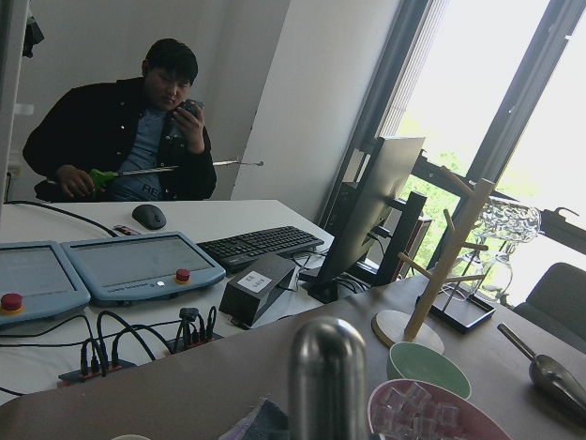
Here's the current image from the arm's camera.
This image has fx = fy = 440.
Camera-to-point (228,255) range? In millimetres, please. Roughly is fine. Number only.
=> 1102
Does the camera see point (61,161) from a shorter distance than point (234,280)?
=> No
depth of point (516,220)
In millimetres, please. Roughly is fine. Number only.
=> 793
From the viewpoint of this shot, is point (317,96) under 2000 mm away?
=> No
